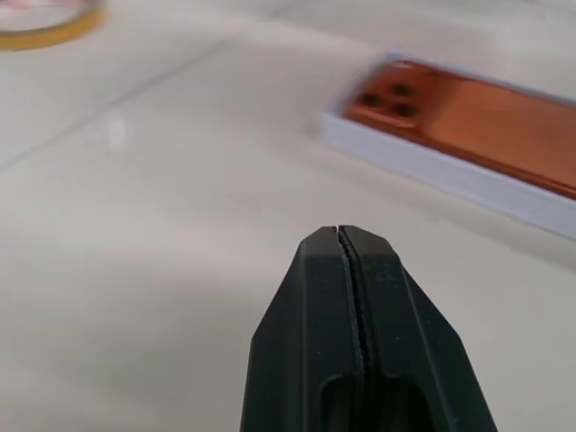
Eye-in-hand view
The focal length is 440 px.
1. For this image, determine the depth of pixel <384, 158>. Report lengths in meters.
About 0.232 m.
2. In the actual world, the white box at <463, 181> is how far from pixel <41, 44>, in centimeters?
They're about 32.4 cm apart.
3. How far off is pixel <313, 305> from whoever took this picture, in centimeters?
6.7 cm or so.
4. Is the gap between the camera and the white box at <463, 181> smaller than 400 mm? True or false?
True
